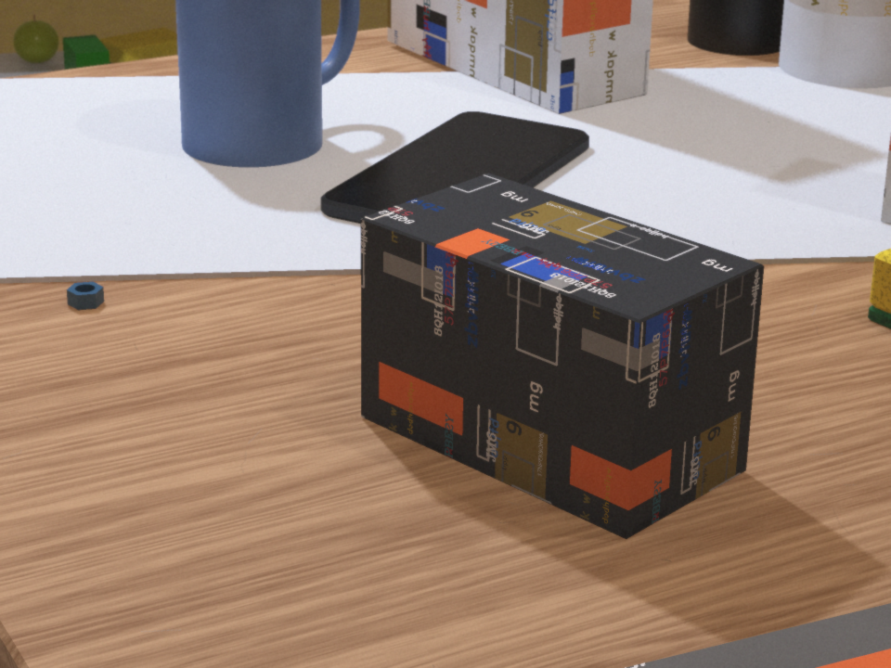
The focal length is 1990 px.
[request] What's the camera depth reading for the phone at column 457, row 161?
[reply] approximately 37.0 in
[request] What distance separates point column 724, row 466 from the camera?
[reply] approximately 26.5 in
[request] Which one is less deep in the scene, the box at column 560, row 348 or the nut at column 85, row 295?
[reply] the box
